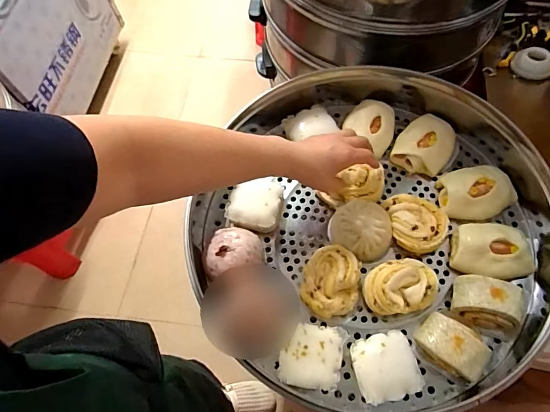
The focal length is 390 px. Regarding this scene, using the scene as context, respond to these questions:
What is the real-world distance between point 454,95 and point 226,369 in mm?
1034

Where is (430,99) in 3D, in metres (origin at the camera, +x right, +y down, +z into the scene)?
(0.268, -0.182, 0.659)

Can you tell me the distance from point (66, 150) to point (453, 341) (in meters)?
0.464

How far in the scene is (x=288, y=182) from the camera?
2.138 ft

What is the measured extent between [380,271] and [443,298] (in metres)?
0.108

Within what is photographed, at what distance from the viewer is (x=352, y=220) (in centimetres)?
53.8

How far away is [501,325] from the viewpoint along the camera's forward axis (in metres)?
0.496

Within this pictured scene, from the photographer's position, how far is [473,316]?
507 millimetres

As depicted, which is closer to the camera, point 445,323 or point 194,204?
point 445,323

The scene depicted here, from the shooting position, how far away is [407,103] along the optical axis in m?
0.717

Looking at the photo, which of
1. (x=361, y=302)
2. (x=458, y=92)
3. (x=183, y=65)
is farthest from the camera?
(x=183, y=65)

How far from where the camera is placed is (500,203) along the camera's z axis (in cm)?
58.3

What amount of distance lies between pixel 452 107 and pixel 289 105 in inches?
11.01

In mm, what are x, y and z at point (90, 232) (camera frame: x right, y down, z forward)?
(-686, 102, 1512)

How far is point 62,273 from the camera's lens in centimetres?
145.9

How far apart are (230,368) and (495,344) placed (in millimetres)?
914

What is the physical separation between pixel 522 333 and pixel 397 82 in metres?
0.435

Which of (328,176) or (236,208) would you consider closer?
(328,176)

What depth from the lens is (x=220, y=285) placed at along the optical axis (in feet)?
1.933

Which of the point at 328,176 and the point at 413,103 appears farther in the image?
the point at 413,103

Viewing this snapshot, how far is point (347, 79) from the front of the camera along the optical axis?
2.158 ft

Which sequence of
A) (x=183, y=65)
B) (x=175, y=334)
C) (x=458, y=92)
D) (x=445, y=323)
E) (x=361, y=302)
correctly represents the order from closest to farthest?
(x=445, y=323), (x=361, y=302), (x=458, y=92), (x=175, y=334), (x=183, y=65)

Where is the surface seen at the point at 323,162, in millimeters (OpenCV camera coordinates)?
(62, -54, 490)
